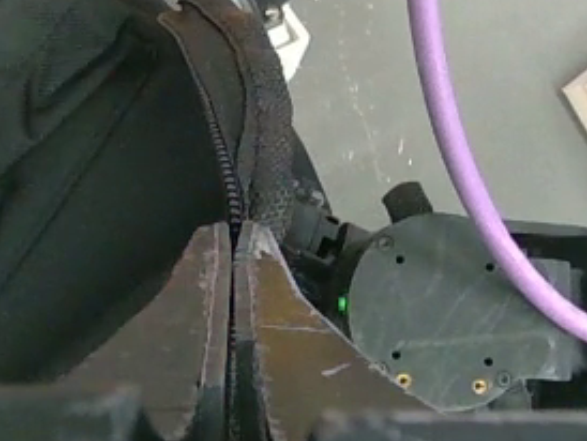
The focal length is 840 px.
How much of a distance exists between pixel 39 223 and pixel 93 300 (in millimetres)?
38

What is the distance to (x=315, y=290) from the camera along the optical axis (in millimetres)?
293

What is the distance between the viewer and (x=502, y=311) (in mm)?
248

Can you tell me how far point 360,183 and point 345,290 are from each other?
250 millimetres

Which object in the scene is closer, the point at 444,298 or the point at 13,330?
the point at 444,298

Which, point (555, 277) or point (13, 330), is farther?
point (13, 330)

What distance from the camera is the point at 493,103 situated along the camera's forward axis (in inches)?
21.12

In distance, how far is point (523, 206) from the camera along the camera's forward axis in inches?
21.26

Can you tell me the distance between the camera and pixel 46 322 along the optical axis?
1.107ft

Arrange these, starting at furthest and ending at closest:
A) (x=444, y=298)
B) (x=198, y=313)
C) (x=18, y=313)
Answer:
(x=18, y=313)
(x=444, y=298)
(x=198, y=313)

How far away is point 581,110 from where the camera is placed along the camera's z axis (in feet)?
1.826

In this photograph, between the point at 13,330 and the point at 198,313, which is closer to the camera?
the point at 198,313

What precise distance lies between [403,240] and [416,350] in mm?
31

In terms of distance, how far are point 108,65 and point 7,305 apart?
11.1 cm

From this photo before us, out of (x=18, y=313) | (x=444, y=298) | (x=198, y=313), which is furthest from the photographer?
(x=18, y=313)

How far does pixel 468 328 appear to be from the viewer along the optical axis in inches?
9.69

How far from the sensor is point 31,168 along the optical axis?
343 millimetres

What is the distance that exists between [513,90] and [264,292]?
465 mm

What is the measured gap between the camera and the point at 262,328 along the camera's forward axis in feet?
0.324

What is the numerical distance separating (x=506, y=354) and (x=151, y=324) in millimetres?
169

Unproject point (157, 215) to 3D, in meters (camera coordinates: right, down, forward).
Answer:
(-0.054, -0.002, 0.332)

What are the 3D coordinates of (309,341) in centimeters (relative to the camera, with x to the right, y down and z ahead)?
(0.2, 1.3, 9.5)

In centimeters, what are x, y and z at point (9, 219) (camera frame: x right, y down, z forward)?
(-11.7, 0.0, 33.7)
